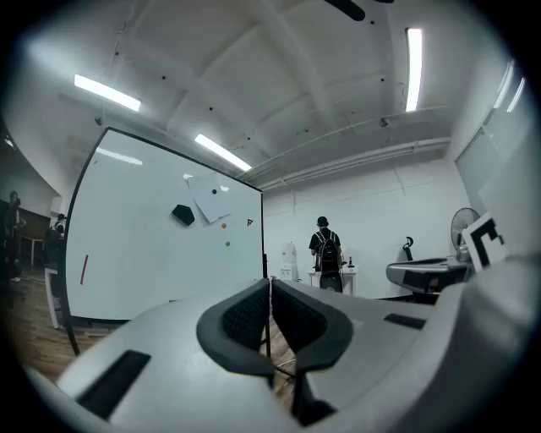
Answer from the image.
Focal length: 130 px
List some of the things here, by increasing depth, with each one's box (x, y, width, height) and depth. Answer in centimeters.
1. black pentagon magnet: [172, 205, 22, 21]; 60.1 cm
2. white paper sheet: [188, 173, 43, 50]; 79.4 cm
3. black backpack: [315, 231, 25, 42]; 172.1 cm
4. white table: [308, 265, 50, 31]; 181.7 cm

